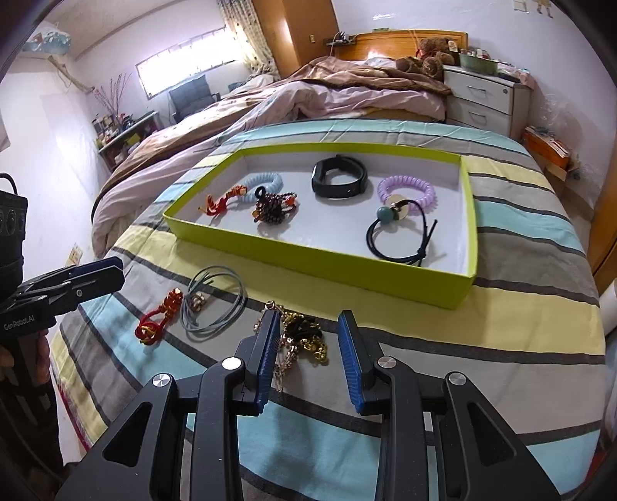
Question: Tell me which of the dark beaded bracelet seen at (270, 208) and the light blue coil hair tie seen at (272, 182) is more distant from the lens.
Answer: Looks like the light blue coil hair tie.

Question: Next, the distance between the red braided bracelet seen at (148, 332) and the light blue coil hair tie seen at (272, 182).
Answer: It's about 192 mm.

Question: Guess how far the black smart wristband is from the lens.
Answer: I'd say 232 mm.

